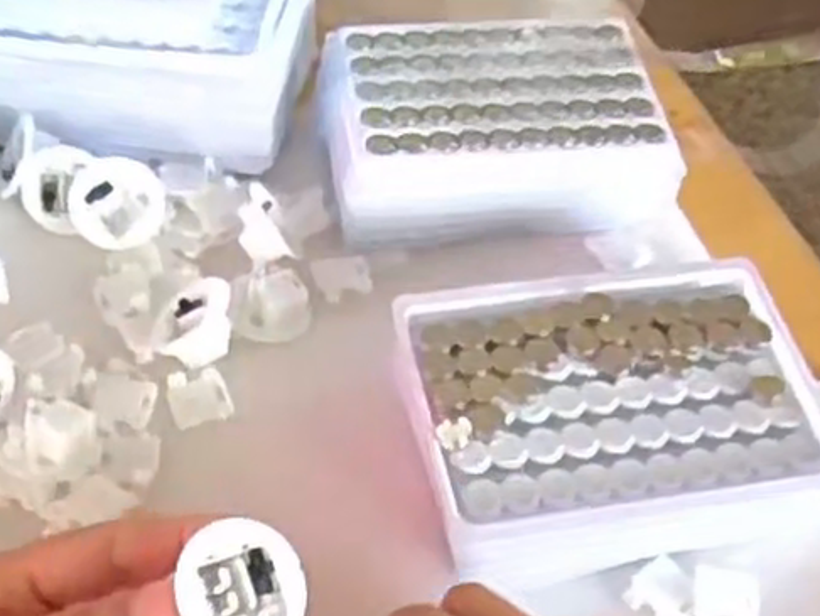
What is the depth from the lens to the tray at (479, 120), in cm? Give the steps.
Opposite edges: (322, 138), (668, 124)
Real size across the line of sight ≈ 13.7 cm
Size in pixels = √((668 - 322)² + (138 - 124)²) = 346 px
Focal length ≈ 1200 px
Depth = focal length × real size / size in pixels = 1200 × 13.7 / 346 = 47.5 cm
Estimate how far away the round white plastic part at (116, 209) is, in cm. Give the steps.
Opposite edges: (67, 204), (166, 204)
Real size across the line of sight ≈ 3.6 cm
Size in pixels = 166 - 67 = 99 px
Depth = focal length × real size / size in pixels = 1200 × 3.6 / 99 = 43.6 cm
